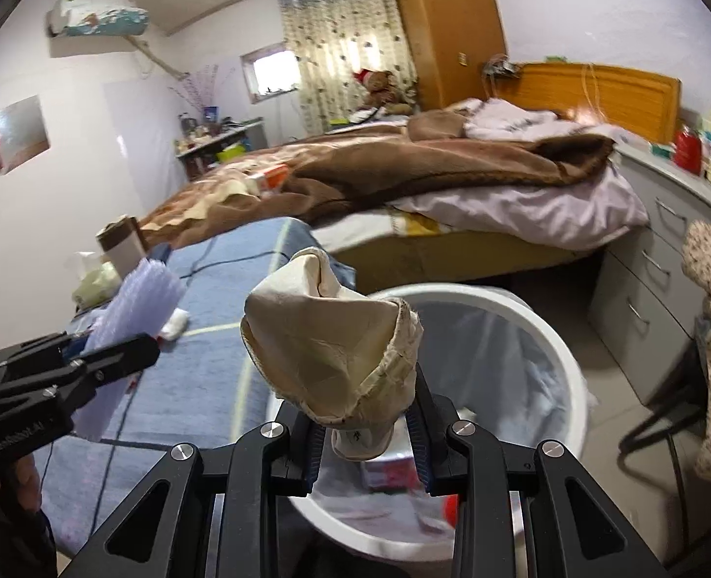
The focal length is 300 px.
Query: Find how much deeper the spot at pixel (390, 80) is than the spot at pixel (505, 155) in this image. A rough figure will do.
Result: Roughly 58 in.
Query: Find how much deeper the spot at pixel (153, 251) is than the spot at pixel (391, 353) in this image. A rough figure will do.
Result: Roughly 19 in.
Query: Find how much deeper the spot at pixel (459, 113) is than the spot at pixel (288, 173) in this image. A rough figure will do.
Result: Roughly 19 in.
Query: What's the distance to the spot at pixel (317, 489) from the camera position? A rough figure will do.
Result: That's 7 in.
